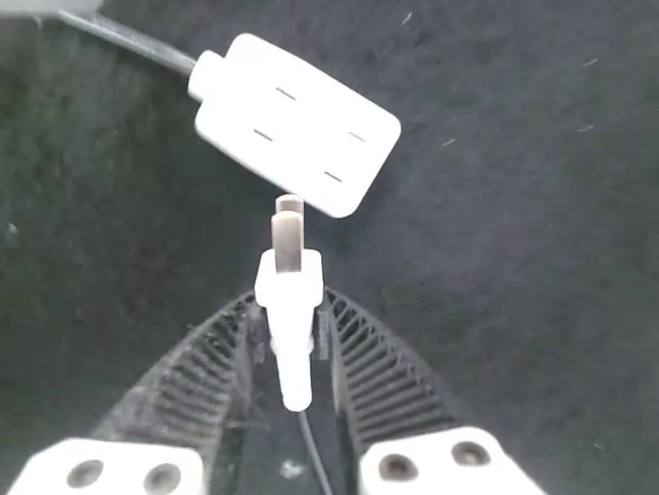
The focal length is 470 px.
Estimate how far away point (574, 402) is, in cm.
15.6
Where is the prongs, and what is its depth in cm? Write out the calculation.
Location: (288, 232)
Edge pixels: (287, 195), (287, 271)
Size in pixels = 271 - 195 = 76 px
Real size ≈ 1.9 cm
Depth = focal length · real size / size in pixels = 470 · 1.9 / 76 = 11.8 cm
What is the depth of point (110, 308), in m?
0.145
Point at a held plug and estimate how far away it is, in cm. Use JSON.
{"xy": [290, 278], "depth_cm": 11.4}
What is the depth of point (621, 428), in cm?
15.7
